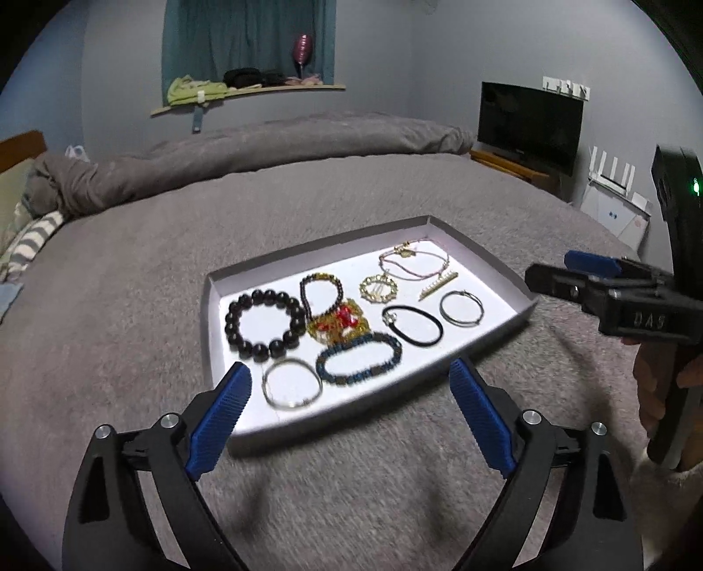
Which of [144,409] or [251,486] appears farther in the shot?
[144,409]

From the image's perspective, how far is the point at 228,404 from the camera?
8.6 centimetres

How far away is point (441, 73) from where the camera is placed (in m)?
1.65

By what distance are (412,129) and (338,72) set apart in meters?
1.57

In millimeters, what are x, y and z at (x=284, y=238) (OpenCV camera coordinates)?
(-97, -75, 378)

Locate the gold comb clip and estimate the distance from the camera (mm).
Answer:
(437, 286), 283 mm

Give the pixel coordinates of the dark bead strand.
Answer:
(320, 293)

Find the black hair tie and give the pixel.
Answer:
[412,324]

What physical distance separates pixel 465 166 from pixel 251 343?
0.85m

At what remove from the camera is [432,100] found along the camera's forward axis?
1.89m

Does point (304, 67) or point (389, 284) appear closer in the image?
point (389, 284)

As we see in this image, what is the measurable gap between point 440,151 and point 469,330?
913 mm

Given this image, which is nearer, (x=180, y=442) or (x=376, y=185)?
(x=180, y=442)

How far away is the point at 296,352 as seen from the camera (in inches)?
8.72

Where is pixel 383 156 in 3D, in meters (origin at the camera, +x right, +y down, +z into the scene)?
(0.105, -0.441, 0.806)

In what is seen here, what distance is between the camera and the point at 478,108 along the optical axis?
151.0cm

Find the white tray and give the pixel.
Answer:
[525, 303]

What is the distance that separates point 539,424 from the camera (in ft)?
0.20

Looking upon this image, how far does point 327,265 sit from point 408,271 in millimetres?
95

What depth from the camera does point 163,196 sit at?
1.915ft

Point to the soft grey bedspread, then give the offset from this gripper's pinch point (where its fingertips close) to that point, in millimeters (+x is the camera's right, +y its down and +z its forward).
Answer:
(132,334), offset (-242, 13, 94)

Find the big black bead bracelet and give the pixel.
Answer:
(265, 324)

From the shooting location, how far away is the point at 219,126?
1.63 meters
